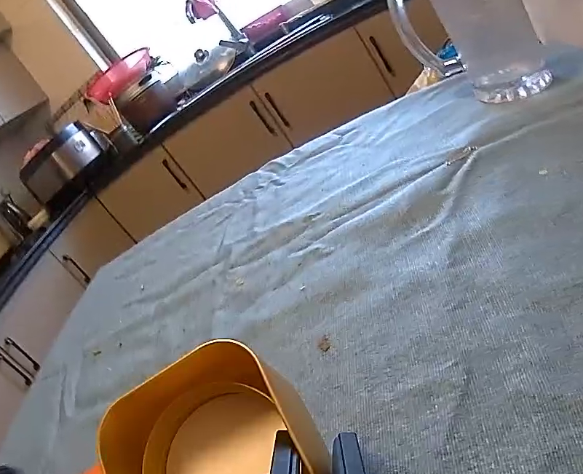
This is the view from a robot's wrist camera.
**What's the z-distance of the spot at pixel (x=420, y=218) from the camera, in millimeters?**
277 mm

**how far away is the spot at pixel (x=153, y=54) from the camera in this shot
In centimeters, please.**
187.9 cm

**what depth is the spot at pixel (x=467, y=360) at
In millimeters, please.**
171 mm

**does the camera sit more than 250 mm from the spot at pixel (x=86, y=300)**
yes

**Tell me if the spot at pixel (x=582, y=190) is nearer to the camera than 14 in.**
yes

